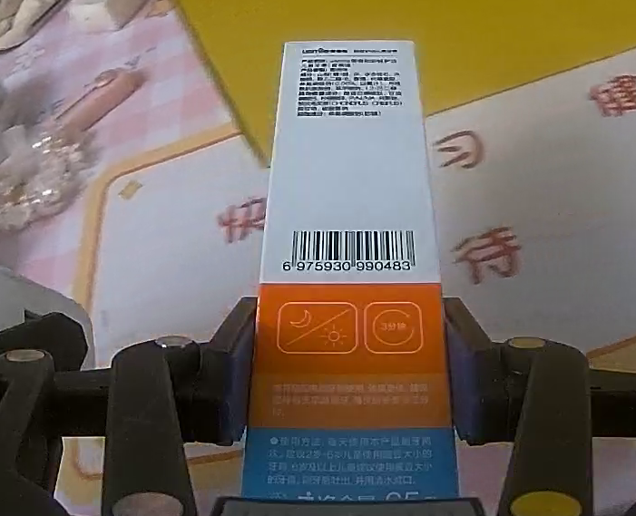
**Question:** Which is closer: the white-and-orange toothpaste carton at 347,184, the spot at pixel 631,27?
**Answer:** It's the white-and-orange toothpaste carton at 347,184.

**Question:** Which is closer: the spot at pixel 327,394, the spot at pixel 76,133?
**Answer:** It's the spot at pixel 327,394.

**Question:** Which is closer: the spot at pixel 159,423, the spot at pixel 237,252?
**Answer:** It's the spot at pixel 159,423.

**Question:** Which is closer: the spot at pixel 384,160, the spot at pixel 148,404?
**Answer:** It's the spot at pixel 148,404.

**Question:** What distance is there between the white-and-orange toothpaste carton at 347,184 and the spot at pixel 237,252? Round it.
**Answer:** My estimate is 8 inches.

